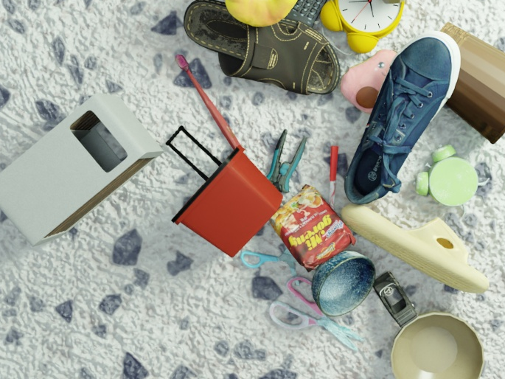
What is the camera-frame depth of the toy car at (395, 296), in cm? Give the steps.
Edges: (378, 276), (409, 322)
True size across the line of sight ≈ 9.1 cm
Apparent size = √((409 - 378)² + (322 - 276)²) = 55 px
Focal length ≈ 680 px
Distance = focal length × true size / apparent size = 680 × 9.1 / 55 = 112.5 cm
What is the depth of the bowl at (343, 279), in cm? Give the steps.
Edges: (343, 250), (343, 314)
True size across the line of sight ≈ 10.4 cm
Apparent size = 314 - 250 = 64 px
Distance = focal length × true size / apparent size = 680 × 10.4 / 64 = 110.5 cm
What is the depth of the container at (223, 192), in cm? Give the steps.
Edges: (165, 143), (277, 210)
True size across the line of sight ≈ 20.4 cm
Apparent size = √((277 - 165)² + (210 - 143)²) = 131 px
Distance = focal length × true size / apparent size = 680 × 20.4 / 131 = 105.9 cm
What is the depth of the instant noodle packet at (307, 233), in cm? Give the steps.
Edges: (288, 200), (333, 256)
True size across the line of sight ≈ 11.5 cm
Apparent size = √((333 - 288)² + (256 - 200)²) = 72 px
Distance = focal length × true size / apparent size = 680 × 11.5 / 72 = 108.6 cm
